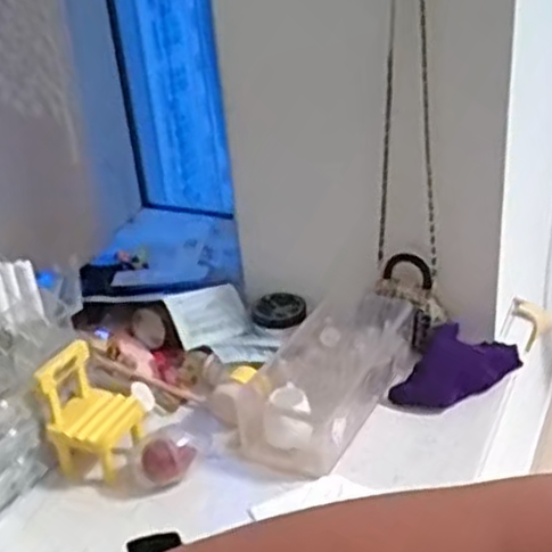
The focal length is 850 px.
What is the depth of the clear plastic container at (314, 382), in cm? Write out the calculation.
Opposite edges: (389, 296), (259, 463)
Actual size ~ 21.9 cm
Size in the image = sqrt((389 - 259)**2 + (463 - 296)**2) = 212 px
Depth = focal length * actual size / size in the image = 850 * 21.9 / 212 = 87.8 cm
